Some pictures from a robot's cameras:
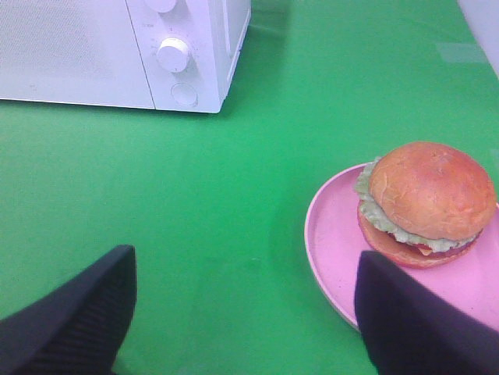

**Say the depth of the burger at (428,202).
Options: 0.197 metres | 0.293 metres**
0.293 metres

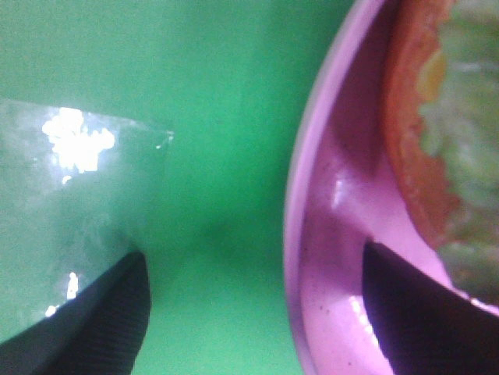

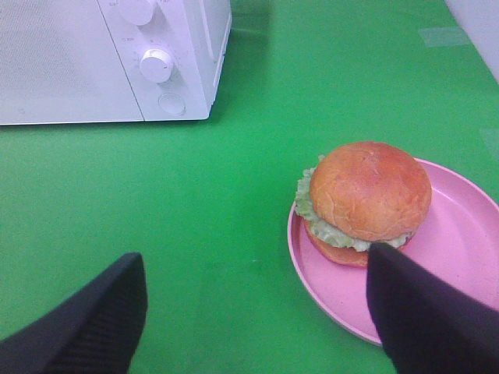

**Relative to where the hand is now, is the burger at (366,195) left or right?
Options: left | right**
right

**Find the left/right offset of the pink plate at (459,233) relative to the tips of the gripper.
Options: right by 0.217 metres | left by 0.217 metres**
right by 0.217 metres

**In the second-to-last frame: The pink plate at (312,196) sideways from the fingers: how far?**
right by 0.017 metres

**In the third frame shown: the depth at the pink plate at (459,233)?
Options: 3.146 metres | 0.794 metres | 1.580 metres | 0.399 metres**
0.399 metres

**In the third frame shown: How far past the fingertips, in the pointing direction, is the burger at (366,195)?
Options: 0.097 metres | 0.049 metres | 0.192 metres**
0.192 metres

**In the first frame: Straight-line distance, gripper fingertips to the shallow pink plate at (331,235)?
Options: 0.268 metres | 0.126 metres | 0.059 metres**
0.268 metres

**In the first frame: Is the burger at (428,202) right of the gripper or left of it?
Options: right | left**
right

